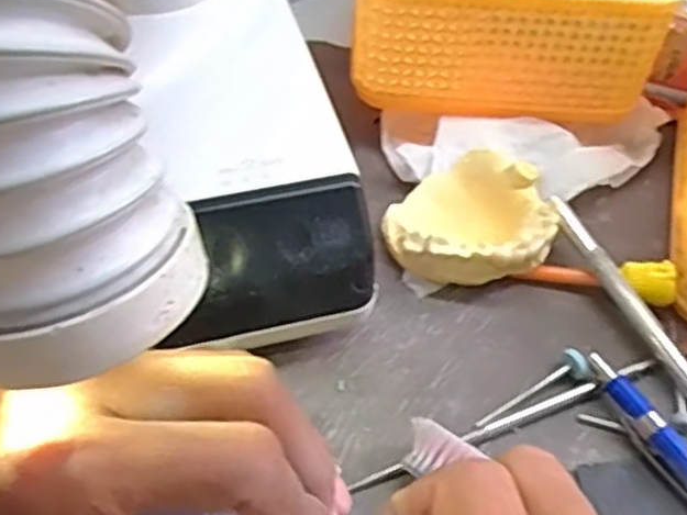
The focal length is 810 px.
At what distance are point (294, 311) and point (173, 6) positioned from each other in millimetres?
138

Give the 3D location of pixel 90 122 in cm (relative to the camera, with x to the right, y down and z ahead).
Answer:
(-5.0, -2.7, 15.7)

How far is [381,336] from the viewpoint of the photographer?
30.7 centimetres

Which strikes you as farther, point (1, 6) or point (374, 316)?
point (374, 316)

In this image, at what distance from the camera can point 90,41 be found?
16.3cm

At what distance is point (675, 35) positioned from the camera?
14.77 inches

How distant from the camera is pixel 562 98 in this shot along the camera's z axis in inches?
13.71

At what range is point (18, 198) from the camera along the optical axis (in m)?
0.149

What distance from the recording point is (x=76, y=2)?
0.161m

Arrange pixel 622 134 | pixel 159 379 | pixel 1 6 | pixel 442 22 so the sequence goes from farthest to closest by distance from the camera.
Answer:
pixel 622 134 → pixel 442 22 → pixel 159 379 → pixel 1 6

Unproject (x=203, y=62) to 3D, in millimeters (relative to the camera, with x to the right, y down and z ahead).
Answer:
(-53, -74, 301)

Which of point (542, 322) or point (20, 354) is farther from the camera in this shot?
point (542, 322)

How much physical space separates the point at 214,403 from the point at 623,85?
237 millimetres

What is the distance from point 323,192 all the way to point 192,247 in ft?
0.296

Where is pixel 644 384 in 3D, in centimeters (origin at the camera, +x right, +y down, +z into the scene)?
(10.8, 4.6, 29.4)

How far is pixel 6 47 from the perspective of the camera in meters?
0.146

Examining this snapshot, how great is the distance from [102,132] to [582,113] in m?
0.250

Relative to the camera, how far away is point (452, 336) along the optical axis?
1.010 feet

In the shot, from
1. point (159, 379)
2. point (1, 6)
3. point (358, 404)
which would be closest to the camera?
point (1, 6)

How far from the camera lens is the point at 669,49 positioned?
378mm

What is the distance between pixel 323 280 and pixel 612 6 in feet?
0.523

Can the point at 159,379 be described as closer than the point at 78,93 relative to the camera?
No

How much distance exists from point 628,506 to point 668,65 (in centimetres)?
21.7
